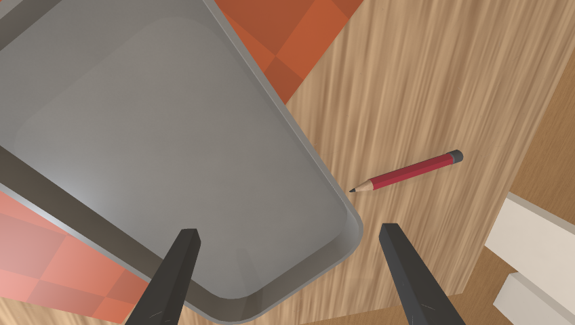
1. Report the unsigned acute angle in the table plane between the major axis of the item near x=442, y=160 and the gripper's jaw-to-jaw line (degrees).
12
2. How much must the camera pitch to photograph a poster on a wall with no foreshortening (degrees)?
62
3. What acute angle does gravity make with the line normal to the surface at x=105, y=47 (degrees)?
0
